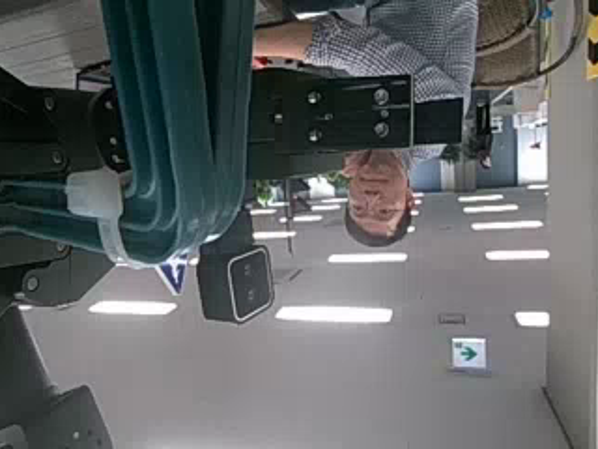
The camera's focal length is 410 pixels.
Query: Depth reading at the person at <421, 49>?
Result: It's 3.2 feet away.
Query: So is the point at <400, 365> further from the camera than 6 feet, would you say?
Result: yes
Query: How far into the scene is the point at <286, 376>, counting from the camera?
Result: The depth is 10.3 feet.
